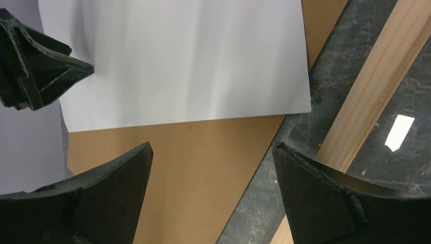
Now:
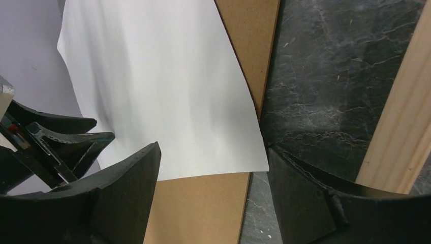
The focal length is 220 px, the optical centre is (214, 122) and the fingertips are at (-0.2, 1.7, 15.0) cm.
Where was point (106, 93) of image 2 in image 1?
[94, 15]
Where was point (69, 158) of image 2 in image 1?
[38, 78]
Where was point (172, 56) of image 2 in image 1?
out of view
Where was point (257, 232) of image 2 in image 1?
[270, 182]
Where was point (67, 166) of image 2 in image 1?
[35, 84]
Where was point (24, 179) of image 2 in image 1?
out of view
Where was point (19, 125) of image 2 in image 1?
out of view
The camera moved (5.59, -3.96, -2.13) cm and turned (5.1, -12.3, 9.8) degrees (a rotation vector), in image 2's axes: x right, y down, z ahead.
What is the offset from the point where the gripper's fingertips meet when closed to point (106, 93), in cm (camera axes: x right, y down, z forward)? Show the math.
Same point in image 1: (94, 15)
Lens distortion: small
With the camera's turn undone = (94, 15) rotated by (-5.1, 12.3, -9.8) degrees = (140, 62)
Shift in x = 140 - 106 = 34 px
Pixels from centre = 140 - 214 = -74 px
Depth = (focal length * move right - pixels from centre * move ahead) / shift = (220 * 5.59 - (-74) * (-2.13)) / 34 = (1229.8 - 157.62) / 34 = 1072.18 / 34 = 31.5 cm
Right of the camera = (x - centre x) * depth / focal length = (106 - 214) * 31.5 / 220 = -15.5 cm
Down from the camera = (y - centre y) * depth / focal length = (93 - 122) * 31.5 / 220 = -4.2 cm
Offset = (right, down, depth) - fingertips = (-15.5, -4.2, 31.5) - (-0.2, 1.7, 15.0) = (-15.3, -5.9, 16.5) cm
Between the fingers? no
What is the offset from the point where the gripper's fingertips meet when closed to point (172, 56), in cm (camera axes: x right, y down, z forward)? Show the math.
Same point in image 1: out of view, so can't triangulate
Depth by eye: about 19.7 cm
Right of the camera = (x - centre x) * depth / focal length = (172 - 214) * 19.7 / 220 = -3.8 cm
Down from the camera = (y - centre y) * depth / focal length = (56 - 122) * 19.7 / 220 = -5.9 cm
Offset = (right, down, depth) - fingertips = (-3.8, -5.9, 19.7) - (-0.2, 1.7, 15.0) = (-3.6, -7.6, 4.7) cm
Between the fingers? no
